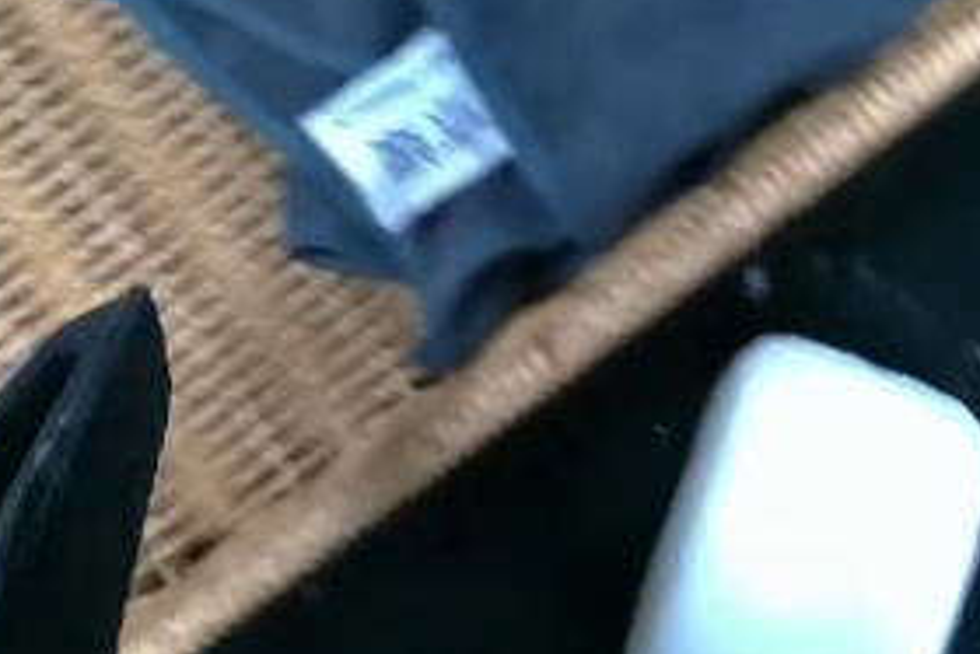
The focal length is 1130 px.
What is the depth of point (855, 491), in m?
0.230
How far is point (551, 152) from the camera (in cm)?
20.1
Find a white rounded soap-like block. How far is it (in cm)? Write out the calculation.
Location: (834, 498)
Edge pixels: (673, 513), (956, 616)
Size in pixels = sqrt((956 - 673)**2 + (616 - 513)**2) = 301 px
Real size ~ 6.3 cm
Depth = focal length * real size / size in pixels = 1130 * 6.3 / 301 = 23.7 cm
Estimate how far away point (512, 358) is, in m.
0.182
